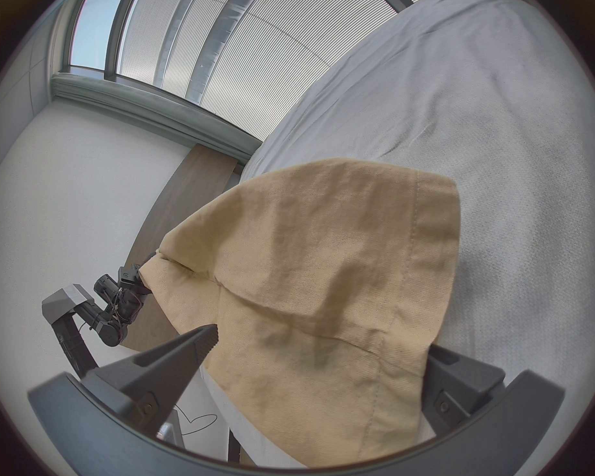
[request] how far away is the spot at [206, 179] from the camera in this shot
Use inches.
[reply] 44.1 inches
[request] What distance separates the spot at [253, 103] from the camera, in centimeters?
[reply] 100.1 centimeters
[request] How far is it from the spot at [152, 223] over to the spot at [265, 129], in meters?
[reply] 1.059 meters
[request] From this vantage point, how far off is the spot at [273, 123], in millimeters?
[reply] 1139 millimeters
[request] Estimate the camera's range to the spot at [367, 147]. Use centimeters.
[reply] 20.7 centimeters
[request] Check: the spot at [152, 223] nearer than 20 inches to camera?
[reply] no
